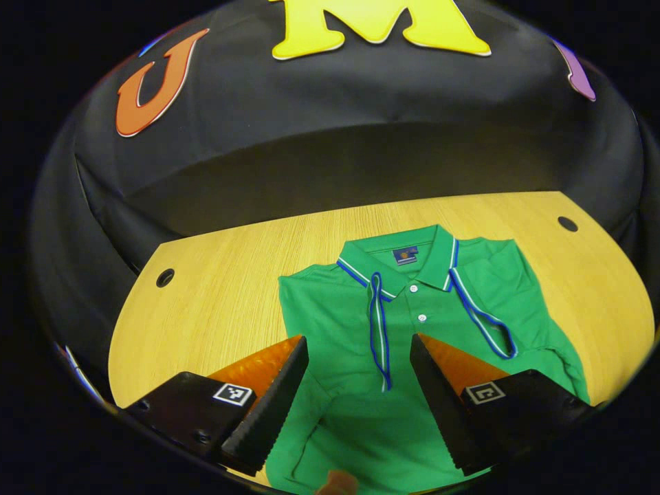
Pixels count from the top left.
<question>Along the viewing direction, how far away is point (260, 328)? Tell me briefly.</question>
<answer>Depth: 0.232 m.</answer>
<question>Depth estimate for point (521, 254), please. Tell me briefly.</question>
<answer>Looks like 0.216 m.</answer>
<question>Measure how far point (260, 328) and point (521, 254) are from each other. Tell me briefly.</question>
<answer>About 0.356 m.</answer>
